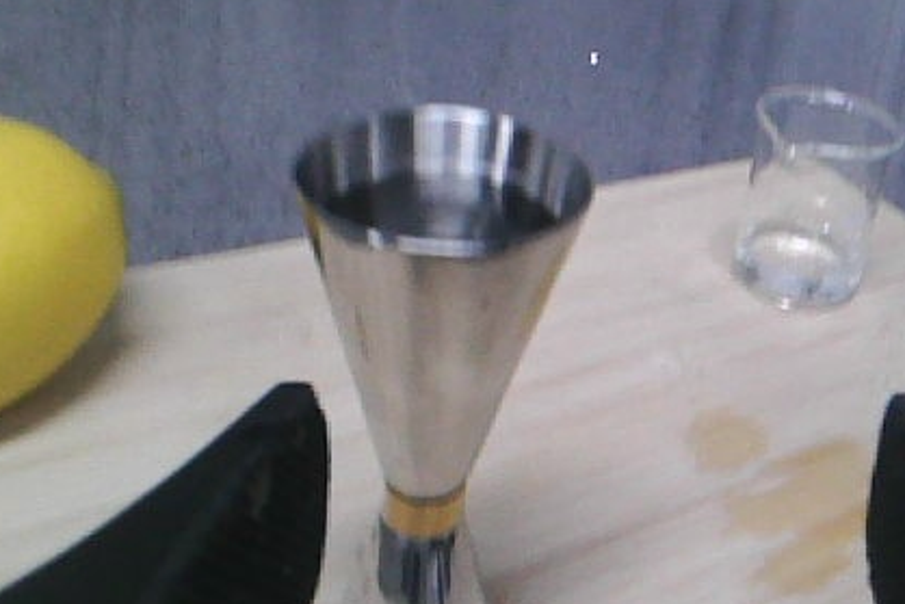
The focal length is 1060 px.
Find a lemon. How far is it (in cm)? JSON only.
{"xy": [18, 217], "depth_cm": 25.2}
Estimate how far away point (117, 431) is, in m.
0.27
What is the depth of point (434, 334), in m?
0.16
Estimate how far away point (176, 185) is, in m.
0.42
